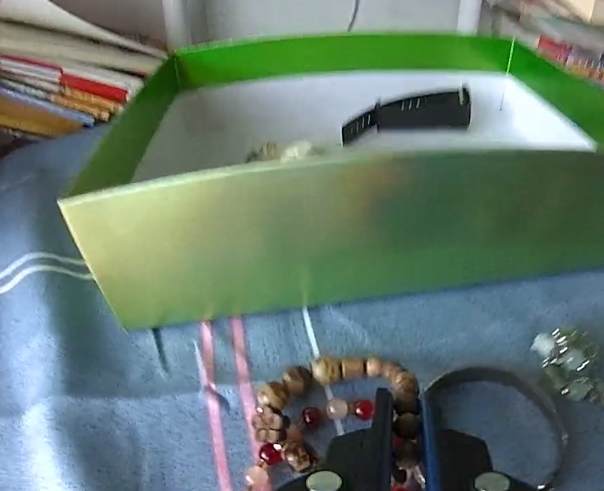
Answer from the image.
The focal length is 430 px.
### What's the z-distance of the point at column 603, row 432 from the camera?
12.2 cm

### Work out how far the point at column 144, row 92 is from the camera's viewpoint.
23.6 cm

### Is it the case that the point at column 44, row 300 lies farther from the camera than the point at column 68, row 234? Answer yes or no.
no

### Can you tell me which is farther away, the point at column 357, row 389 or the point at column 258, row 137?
the point at column 258, row 137

